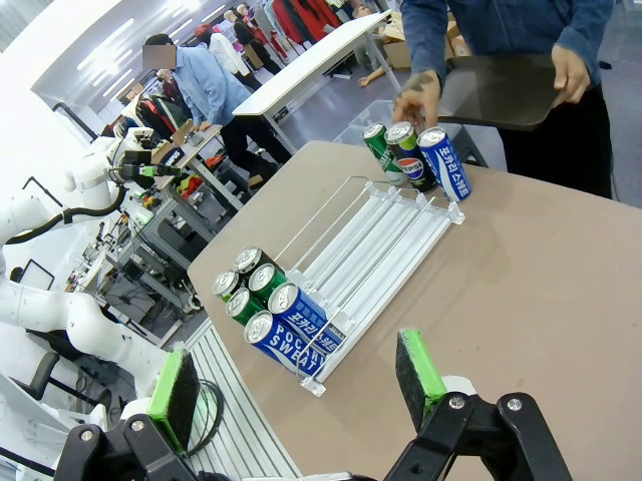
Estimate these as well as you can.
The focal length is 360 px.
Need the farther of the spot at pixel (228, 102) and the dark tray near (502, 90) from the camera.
The spot at pixel (228, 102) is more distant.
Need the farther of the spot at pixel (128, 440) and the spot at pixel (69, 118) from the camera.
The spot at pixel (69, 118) is more distant.
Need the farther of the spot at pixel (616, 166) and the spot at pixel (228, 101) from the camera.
The spot at pixel (228, 101) is more distant.
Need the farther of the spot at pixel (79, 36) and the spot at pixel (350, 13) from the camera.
The spot at pixel (350, 13) is more distant.
